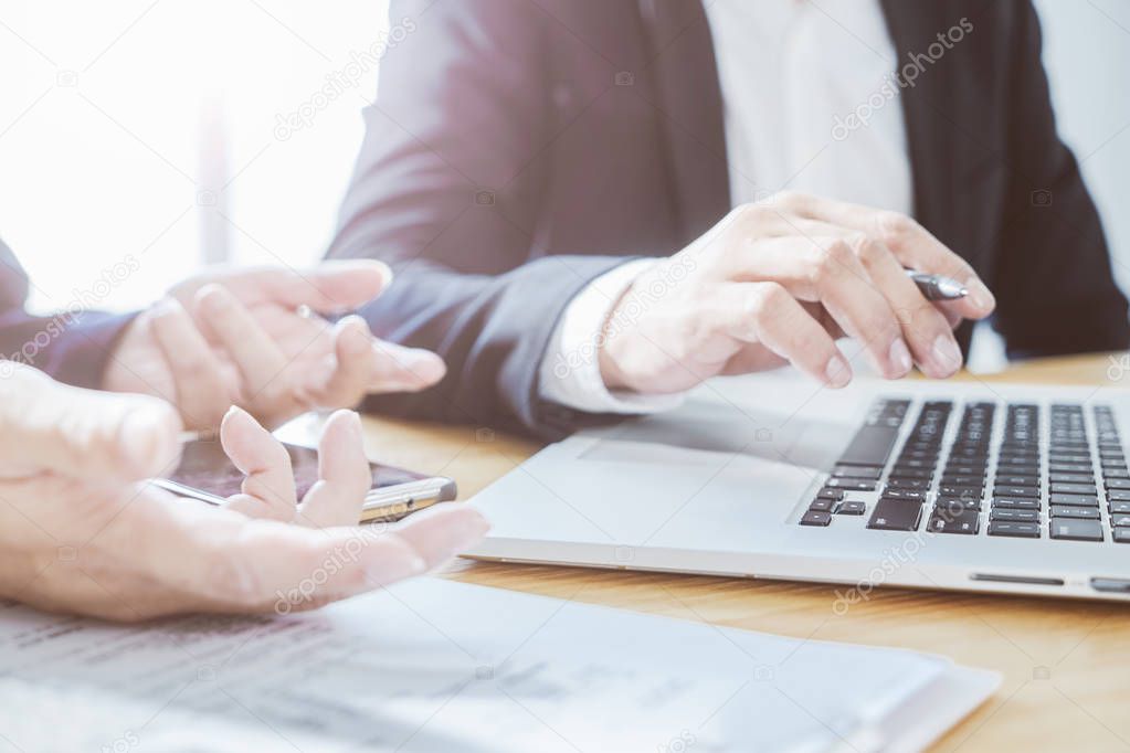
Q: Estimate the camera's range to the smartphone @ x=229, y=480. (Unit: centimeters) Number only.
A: 53.0
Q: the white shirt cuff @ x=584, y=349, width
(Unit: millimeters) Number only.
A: 72
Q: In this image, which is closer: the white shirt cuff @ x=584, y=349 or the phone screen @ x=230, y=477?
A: phone screen
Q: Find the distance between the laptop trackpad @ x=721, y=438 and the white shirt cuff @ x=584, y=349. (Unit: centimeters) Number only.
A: 9.6
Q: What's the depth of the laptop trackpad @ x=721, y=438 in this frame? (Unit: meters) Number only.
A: 0.621
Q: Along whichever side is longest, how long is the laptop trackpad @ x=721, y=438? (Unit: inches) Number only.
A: 4.8
